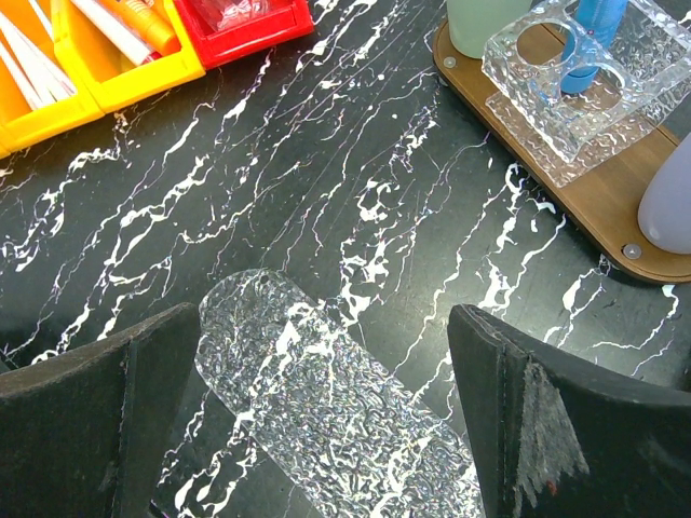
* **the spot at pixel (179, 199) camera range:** 0.435 metres
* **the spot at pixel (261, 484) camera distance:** 0.346 metres
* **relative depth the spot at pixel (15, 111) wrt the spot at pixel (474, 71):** 0.100 metres
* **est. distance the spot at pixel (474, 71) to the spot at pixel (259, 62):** 0.230 metres
